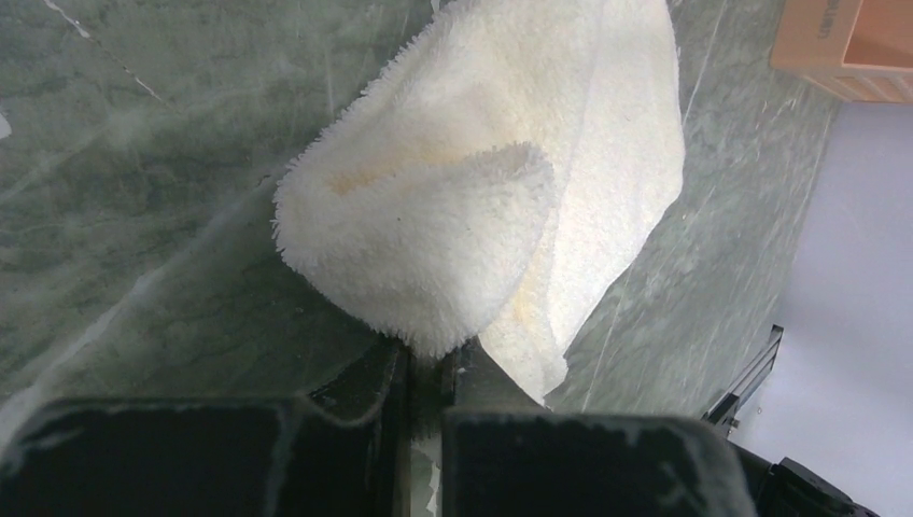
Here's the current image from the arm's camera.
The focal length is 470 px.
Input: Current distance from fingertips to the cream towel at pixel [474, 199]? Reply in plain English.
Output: 51 mm away.
